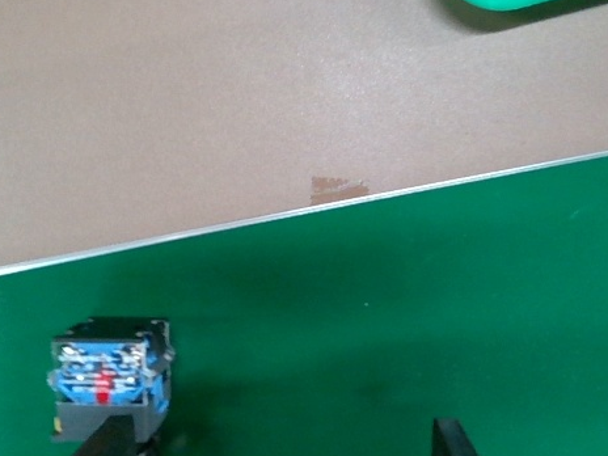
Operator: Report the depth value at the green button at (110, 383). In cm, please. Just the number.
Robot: 17.6
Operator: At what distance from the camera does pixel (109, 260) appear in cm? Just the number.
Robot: 20.1
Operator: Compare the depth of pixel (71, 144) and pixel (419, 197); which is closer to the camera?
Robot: pixel (419, 197)
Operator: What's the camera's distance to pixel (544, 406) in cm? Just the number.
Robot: 19.2
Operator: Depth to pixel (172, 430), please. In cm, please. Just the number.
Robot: 20.7
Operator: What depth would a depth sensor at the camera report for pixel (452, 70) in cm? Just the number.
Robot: 25.1
